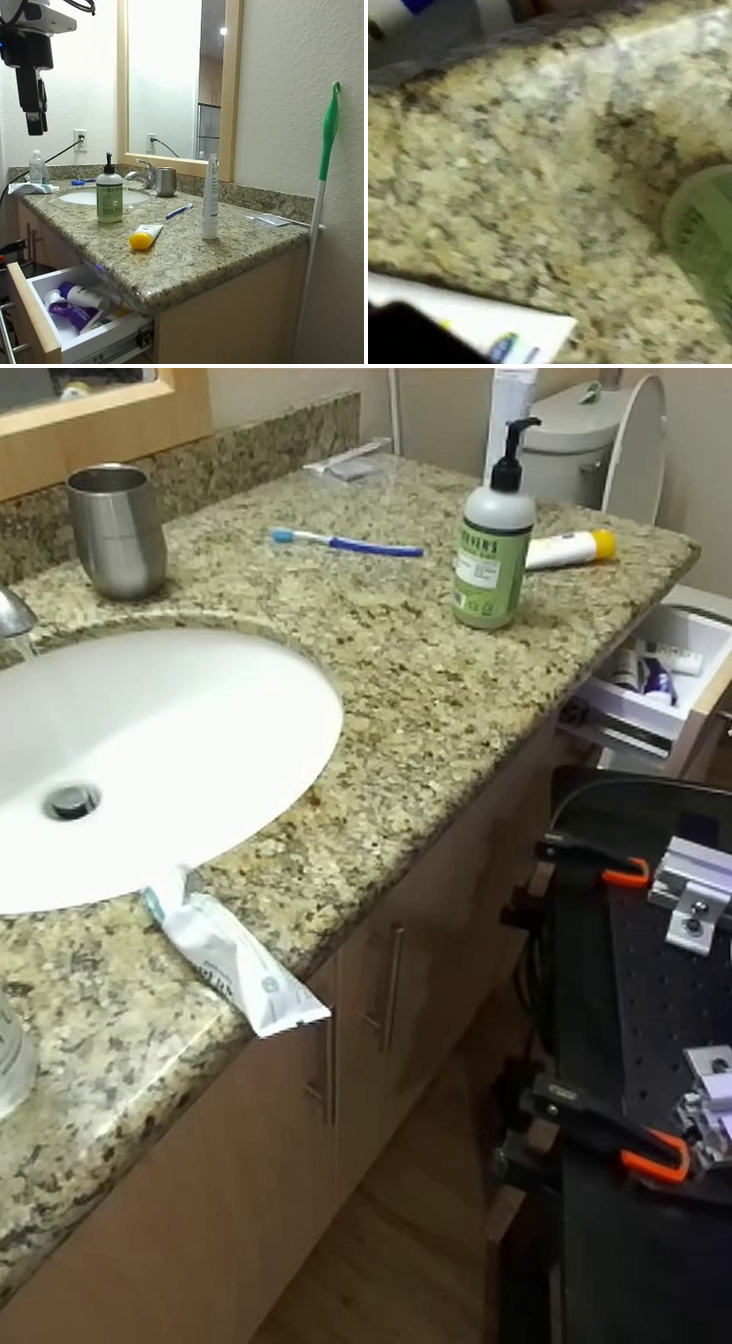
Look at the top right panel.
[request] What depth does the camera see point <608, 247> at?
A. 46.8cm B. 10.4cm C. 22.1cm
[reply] A
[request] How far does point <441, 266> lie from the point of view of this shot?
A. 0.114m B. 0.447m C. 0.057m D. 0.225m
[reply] B
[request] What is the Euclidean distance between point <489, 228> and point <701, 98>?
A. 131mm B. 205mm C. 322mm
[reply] A
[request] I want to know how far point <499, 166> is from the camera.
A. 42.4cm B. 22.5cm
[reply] A
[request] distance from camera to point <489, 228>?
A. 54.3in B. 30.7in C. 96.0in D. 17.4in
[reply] D
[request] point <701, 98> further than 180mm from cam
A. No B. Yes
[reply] B
